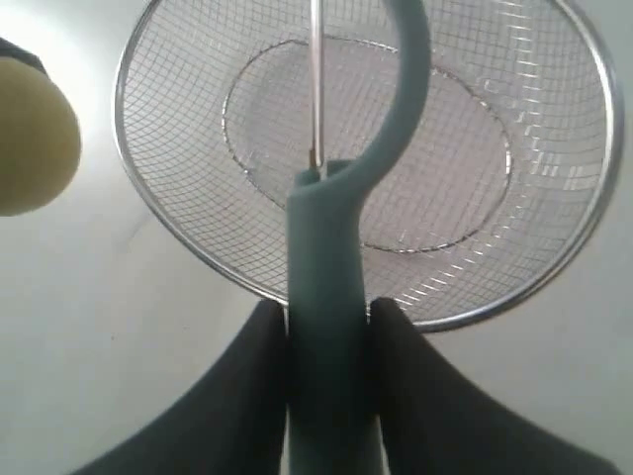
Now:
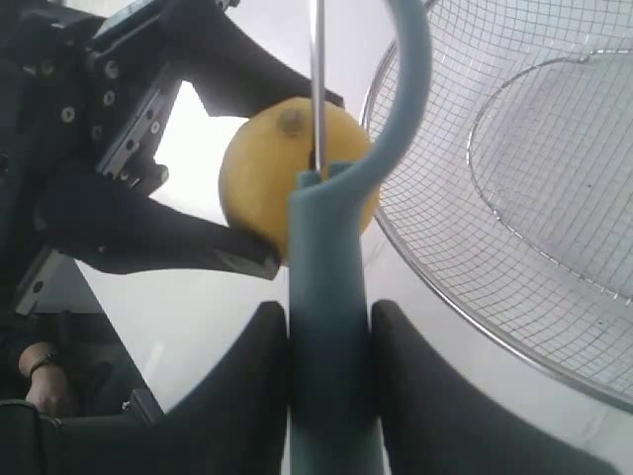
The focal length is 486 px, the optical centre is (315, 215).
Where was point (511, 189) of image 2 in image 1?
[256, 151]
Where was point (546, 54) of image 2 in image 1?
[280, 36]
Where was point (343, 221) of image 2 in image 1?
moved
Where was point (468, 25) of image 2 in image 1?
[219, 3]
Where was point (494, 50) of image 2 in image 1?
[239, 29]
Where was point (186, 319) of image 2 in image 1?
out of view
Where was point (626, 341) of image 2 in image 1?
hidden
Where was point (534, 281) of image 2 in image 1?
[272, 227]
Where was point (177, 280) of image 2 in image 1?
out of view
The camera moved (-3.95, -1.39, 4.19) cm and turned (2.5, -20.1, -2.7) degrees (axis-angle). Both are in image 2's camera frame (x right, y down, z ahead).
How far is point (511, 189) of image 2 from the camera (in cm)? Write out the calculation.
Same point in image 1: (256, 151)
Lens distortion: small
Corrected for the turn = (256, 151) rotated by (-2.5, 20.1, 2.7) degrees = (431, 173)
Shift in x = 431 - 511 = -80 px
Pixels from centre = 431 - 315 = 116 px
Depth = (focal length · move right - pixels from centre · move ahead) / shift = (486 · (-3.95) - 116 · 4.19) / (-80) = (-1919.7 - 486.04) / (-80) = -2405.74 / (-80) = 30.1 cm
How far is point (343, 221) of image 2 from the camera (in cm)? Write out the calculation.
Same point in image 1: it moved, so can't triangulate
Estimated depth ≈ 10.5 cm
